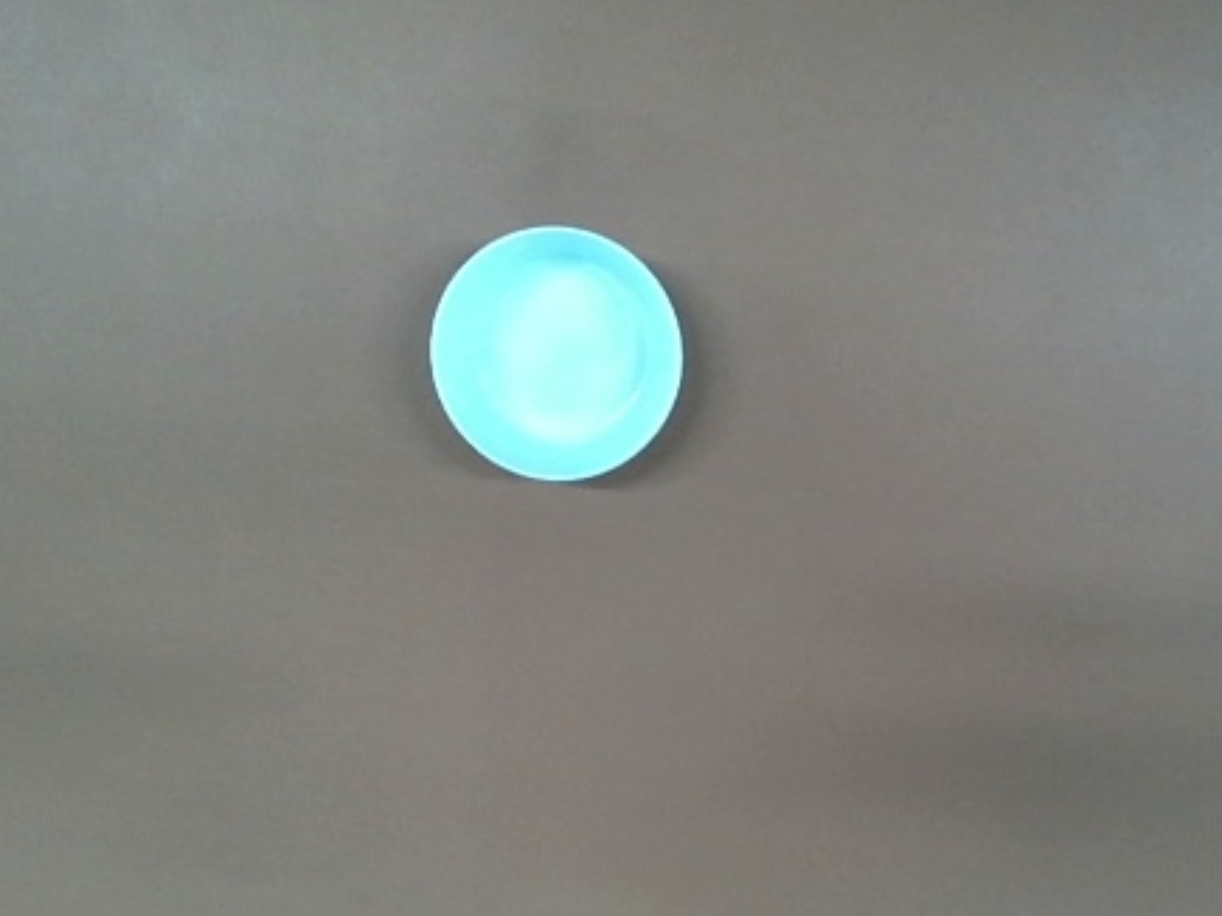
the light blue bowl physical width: 0.121 meters
